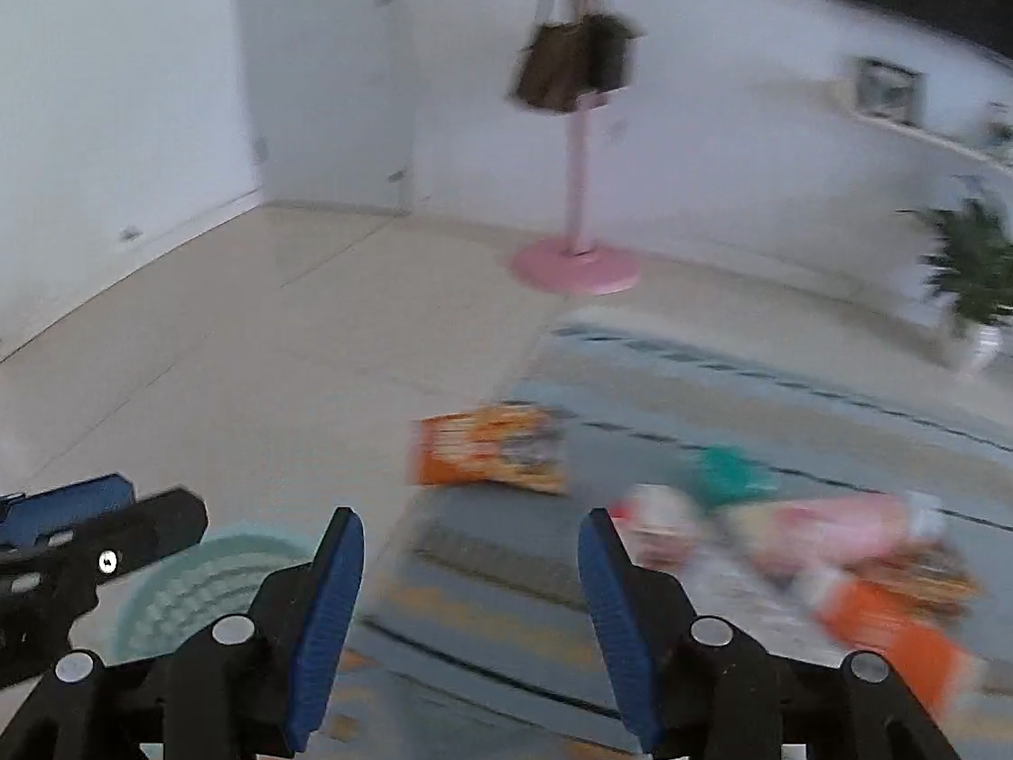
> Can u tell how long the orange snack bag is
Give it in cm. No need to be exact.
11 cm
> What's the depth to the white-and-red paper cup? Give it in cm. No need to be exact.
32 cm
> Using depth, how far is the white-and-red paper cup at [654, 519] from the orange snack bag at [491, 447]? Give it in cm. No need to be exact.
14 cm
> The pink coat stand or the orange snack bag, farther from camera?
the pink coat stand
